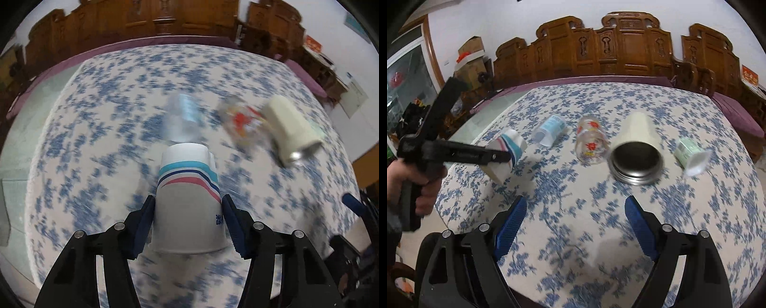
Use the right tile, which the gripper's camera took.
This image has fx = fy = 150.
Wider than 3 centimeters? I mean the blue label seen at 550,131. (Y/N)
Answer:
Y
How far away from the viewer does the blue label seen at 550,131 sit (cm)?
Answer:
Approx. 32.6 centimeters
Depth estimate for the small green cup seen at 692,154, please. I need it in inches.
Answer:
Approx. 7.6 inches
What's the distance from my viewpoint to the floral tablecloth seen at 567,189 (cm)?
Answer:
Approx. 26.0 centimeters
